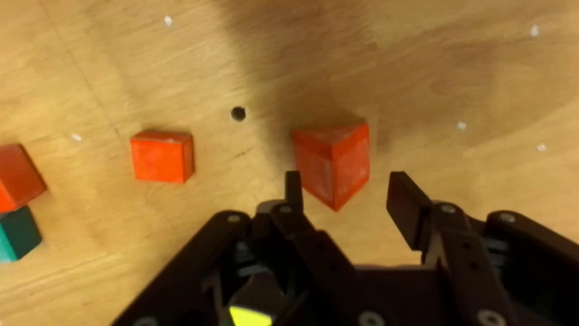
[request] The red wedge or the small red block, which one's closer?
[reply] the red wedge
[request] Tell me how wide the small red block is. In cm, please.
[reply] 3.6 cm
